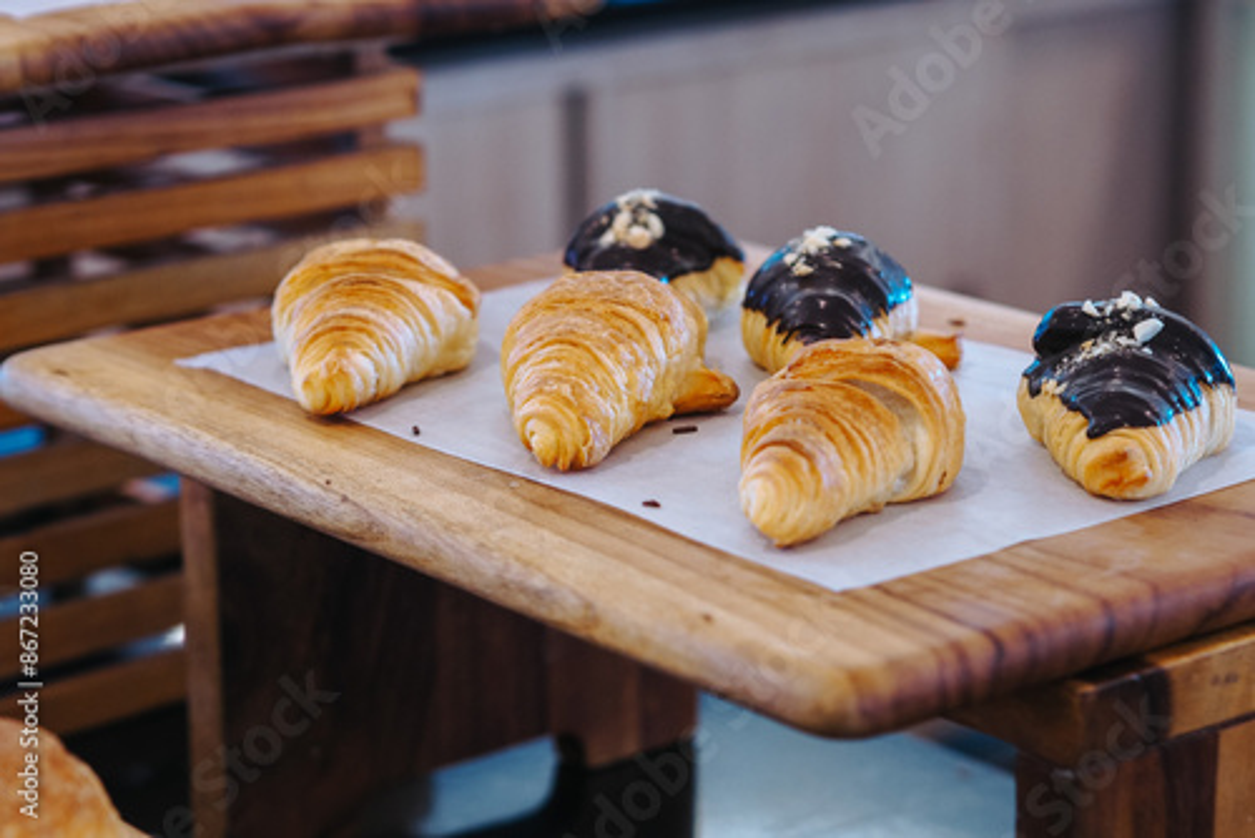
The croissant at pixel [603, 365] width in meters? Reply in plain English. The croissant at pixel [603, 365] measures 0.09 meters across.
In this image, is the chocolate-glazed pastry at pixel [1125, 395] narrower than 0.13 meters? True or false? True
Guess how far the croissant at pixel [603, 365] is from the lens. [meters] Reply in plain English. The z-distance from the camera to the croissant at pixel [603, 365] is 1.25 meters.
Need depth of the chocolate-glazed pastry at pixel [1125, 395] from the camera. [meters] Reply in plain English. Measured from the camera, the chocolate-glazed pastry at pixel [1125, 395] is 1.20 meters away.
